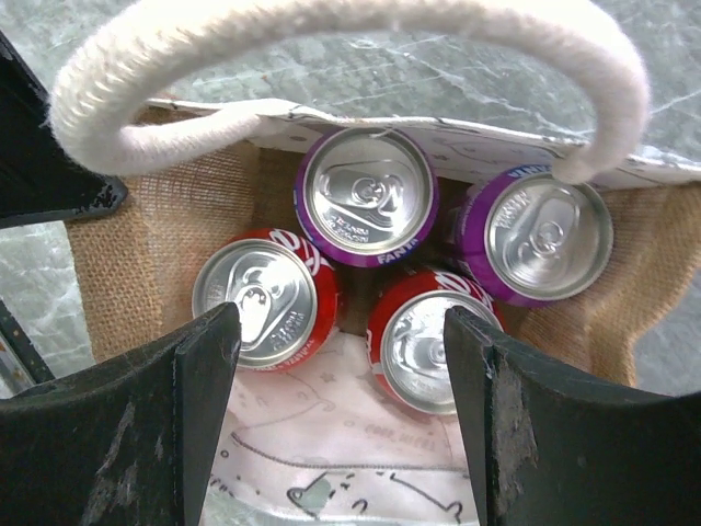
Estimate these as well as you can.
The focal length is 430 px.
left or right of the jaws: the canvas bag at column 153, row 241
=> left
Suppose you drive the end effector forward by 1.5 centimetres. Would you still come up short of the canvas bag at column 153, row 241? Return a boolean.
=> true
